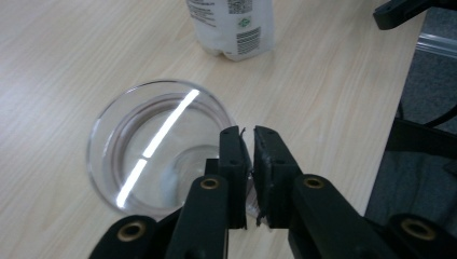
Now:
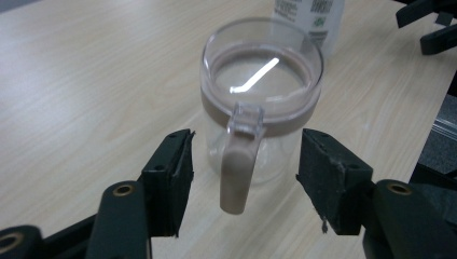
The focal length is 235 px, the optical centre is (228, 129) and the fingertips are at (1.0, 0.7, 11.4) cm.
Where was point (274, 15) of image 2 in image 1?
[192, 19]
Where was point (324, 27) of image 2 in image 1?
[254, 25]
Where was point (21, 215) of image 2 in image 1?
out of view
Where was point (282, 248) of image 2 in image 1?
out of view
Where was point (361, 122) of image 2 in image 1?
[314, 134]
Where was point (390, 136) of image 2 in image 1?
[347, 144]
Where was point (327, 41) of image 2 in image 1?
[263, 35]
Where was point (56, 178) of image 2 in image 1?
out of view
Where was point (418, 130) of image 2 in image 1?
[378, 129]
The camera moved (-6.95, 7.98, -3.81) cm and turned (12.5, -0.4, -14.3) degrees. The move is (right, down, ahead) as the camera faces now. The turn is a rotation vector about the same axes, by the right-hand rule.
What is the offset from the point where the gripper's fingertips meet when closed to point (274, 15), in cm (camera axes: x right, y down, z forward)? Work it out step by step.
In image 1: (192, 19)
Lens distortion: small
Without the rotation = (192, 19) rotated by (-12.5, 0.4, 14.3) degrees = (216, 71)
Shift in x = 216 - 274 = -58 px
Pixels from centre = 216 - 228 = -12 px
Depth = (focal length * move right - pixels from centre * move ahead) / shift = (235 * (-6.95) - (-12) * (-3.81)) / (-58) = (-1633.25 - 45.72) / (-58) = -1678.97 / (-58) = 28.9 cm
Right of the camera = (x - centre x) * depth / focal length = (274 - 228) * 28.9 / 235 = 5.7 cm
Down from the camera = (y - centre y) * depth / focal length = (15 - 129) * 28.9 / 235 = -14.0 cm
From the fingertips = (right, down, depth) - fingertips = (5.7, -14.0, 28.9) - (1.0, 0.7, 11.4) = (4.7, -14.7, 17.5) cm
Between the fingers? no
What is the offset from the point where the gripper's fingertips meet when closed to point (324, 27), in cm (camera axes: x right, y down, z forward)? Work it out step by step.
In image 1: (254, 25)
Lens distortion: small
Without the rotation = (254, 25) rotated by (-12.5, 0.4, 14.3) degrees = (271, 90)
Shift in y = 90 - 27 = 63 px
Pixels from centre = 90 - 129 = -39 px
Depth = (focal length * move down - pixels from centre * move ahead) / shift = (235 * 7.98 - (-39) * (-3.81)) / 63 = (1875.3 - 148.59) / 63 = 1726.71 / 63 = 27.4 cm
Right of the camera ≈ 11.4 cm
Down from the camera ≈ -12.1 cm
From the fingertips = (right, down, depth) - fingertips = (11.4, -12.1, 27.4) - (1.0, 0.7, 11.4) = (10.4, -12.8, 16.0) cm
Between the fingers? no
